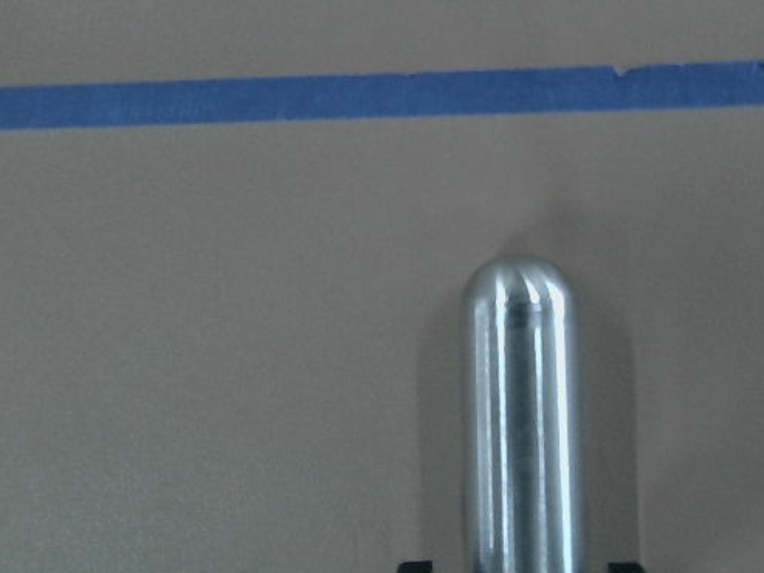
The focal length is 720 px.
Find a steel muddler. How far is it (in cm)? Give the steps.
Position in the image: (526, 428)
Edges: (469, 421), (578, 418)
Size in the image = √((578 − 469)² + (421 − 418)²) = 109 px
Real size ≈ 2.4 cm
Distance from the camera = focal length × real size / size in the image = 720 × 2.4 / 109 = 15.9 cm
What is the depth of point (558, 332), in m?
0.158
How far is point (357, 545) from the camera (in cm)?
16.9
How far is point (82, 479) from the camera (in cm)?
17.2
